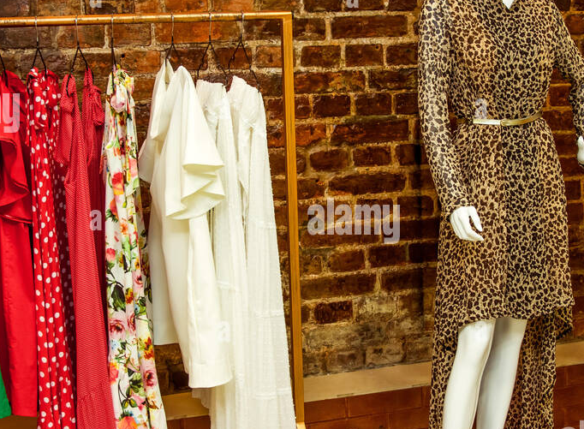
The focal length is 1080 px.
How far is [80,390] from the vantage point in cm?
272

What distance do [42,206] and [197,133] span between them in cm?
41

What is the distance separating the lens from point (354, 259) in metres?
3.61

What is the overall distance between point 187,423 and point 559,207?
4.11 feet

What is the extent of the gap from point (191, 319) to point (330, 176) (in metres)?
1.01

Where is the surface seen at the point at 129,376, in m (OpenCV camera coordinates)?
(-0.41, 0.41, 2.77)

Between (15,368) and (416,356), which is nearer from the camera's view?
(15,368)

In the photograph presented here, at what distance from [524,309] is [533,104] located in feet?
1.83

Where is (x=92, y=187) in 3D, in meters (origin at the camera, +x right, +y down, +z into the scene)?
(-0.50, -0.07, 2.76)

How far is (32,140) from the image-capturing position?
8.68 feet

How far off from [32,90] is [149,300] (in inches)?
24.9

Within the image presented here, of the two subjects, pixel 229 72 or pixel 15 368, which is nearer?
pixel 15 368

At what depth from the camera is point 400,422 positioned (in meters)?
3.41

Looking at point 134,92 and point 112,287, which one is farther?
point 134,92

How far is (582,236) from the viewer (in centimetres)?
390

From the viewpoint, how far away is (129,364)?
2774 mm

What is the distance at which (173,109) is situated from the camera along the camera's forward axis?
2.76 meters

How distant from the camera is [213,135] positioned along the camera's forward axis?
2750 millimetres

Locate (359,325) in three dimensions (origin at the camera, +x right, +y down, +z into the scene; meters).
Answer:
(0.23, 0.38, 3.63)

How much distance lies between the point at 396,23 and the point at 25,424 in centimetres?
173

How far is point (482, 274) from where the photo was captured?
2.87 meters
